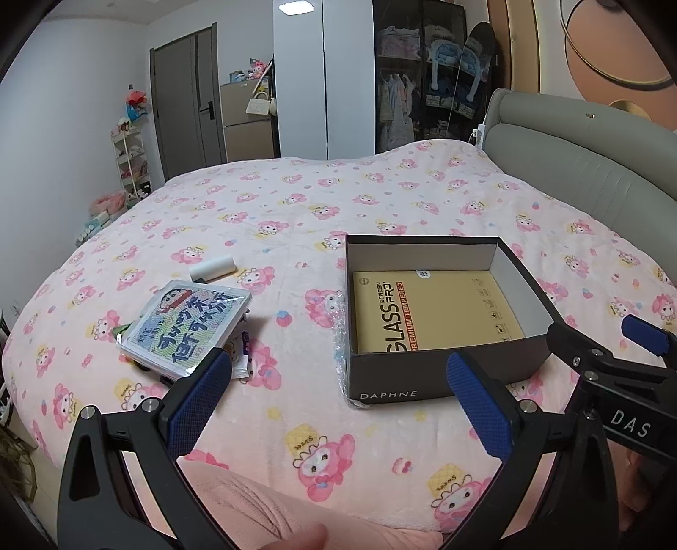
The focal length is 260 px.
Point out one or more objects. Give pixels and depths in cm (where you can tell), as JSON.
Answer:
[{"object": "pink patterned bedspread", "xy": [339, 203], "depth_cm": 76.1}, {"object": "small white roll", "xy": [212, 267], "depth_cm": 48.9}, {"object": "tan GLASS PRO packet", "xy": [432, 311]}, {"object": "dark open box", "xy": [436, 381], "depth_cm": 27.5}]

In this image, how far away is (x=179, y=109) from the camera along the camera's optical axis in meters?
1.959

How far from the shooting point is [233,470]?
0.753ft

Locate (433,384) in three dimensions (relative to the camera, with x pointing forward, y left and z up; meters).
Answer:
(0.278, -0.117, -0.130)

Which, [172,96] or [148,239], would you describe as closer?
[148,239]

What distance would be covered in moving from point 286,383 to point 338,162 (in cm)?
98.6

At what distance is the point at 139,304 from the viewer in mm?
415

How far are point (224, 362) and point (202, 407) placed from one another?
0.024m

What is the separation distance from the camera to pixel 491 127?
3.708 feet

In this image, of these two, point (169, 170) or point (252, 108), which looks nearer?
point (252, 108)

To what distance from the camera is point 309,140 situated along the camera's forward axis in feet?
6.097

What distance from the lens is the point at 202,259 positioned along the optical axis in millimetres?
553

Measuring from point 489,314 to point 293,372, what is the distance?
324 mm

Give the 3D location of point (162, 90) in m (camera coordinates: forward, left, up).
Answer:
(1.790, 1.891, 2.015)

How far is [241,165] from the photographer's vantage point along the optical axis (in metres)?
1.151

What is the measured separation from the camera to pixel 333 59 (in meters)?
1.461

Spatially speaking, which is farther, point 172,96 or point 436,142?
point 172,96

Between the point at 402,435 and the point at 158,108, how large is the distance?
10.925 ft
